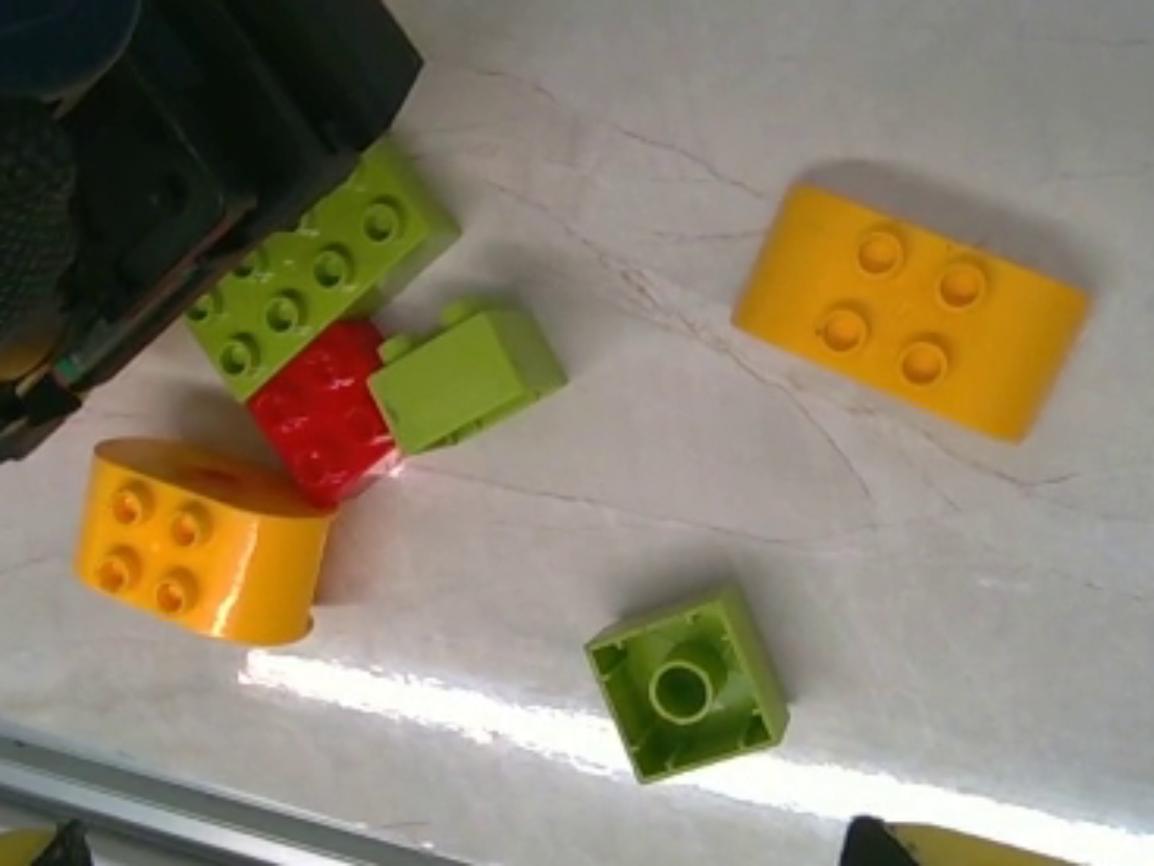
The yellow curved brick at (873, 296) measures 31 millimeters across.
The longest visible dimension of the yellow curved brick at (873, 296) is 60 millimeters.
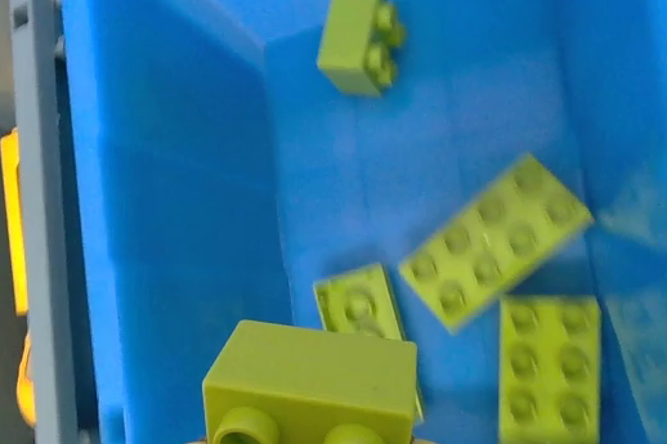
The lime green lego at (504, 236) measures 33 millimeters across.
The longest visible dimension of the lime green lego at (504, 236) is 63 millimeters.
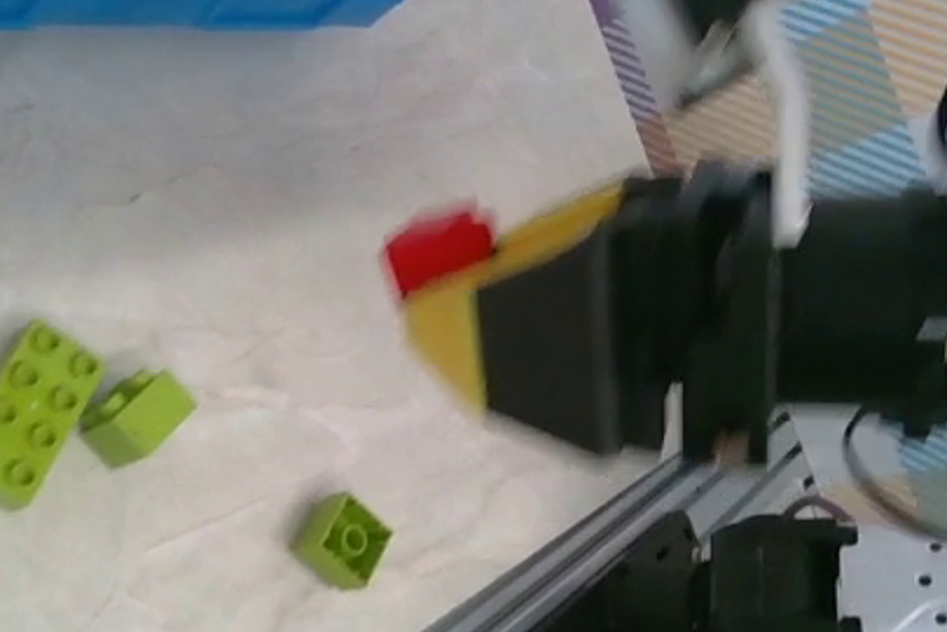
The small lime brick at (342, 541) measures 38 millimeters across.
